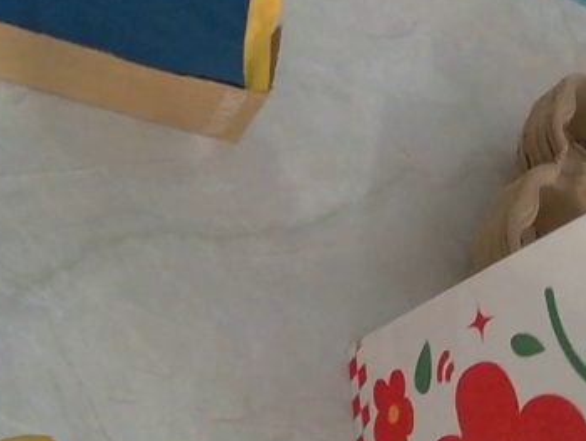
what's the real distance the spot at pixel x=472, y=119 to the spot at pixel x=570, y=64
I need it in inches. It comes to 7.0 in.
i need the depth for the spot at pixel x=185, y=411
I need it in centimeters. 35.2 cm from the camera.
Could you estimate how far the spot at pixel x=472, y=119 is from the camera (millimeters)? Looks like 538 mm.
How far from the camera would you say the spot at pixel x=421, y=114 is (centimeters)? 51.5 cm, roughly.
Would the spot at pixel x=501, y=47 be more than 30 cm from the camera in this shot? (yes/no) Yes
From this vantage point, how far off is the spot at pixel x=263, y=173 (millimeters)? Around 432 mm.
